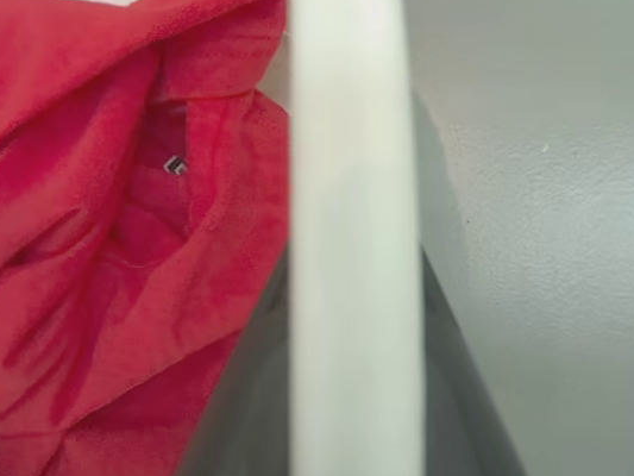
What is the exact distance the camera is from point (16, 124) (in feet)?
0.48

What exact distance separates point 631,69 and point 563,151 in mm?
40

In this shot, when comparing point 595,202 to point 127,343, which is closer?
point 127,343

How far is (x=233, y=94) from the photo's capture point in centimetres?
17.0

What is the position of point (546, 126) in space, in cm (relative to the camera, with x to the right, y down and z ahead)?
(8.6, -4.2, 21.3)

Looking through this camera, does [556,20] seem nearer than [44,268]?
No

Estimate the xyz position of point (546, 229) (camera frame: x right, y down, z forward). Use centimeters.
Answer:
(8.2, -0.3, 20.3)

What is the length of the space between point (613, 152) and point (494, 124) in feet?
0.15

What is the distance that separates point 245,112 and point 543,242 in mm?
112

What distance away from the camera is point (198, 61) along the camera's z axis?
0.17 meters

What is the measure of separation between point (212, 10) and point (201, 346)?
0.09 meters

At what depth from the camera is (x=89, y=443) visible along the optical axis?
0.504ft

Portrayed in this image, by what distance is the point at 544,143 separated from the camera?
211 mm

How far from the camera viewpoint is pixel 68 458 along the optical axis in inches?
6.01

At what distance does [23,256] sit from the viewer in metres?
0.15

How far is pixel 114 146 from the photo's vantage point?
155mm

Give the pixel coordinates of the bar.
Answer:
(350, 94)
